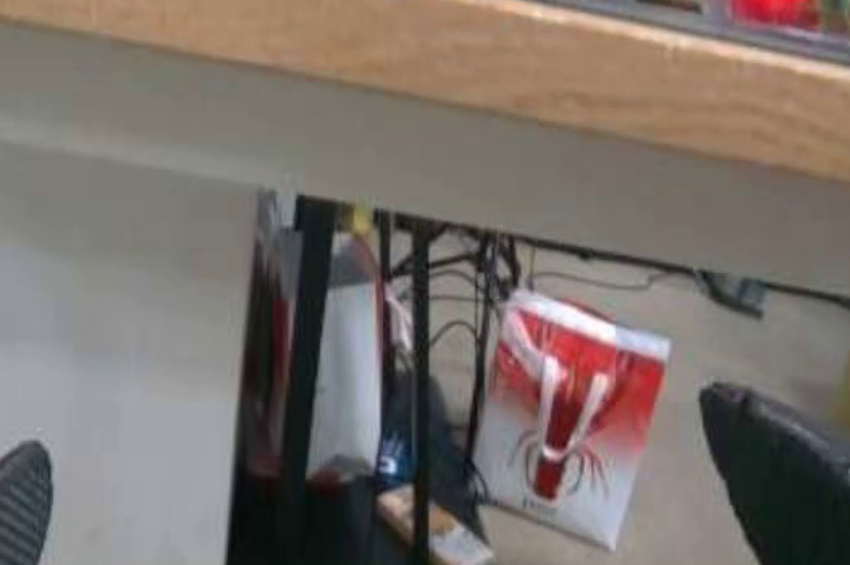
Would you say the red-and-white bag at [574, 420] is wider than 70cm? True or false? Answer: False
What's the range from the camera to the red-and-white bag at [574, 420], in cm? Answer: 139.0cm
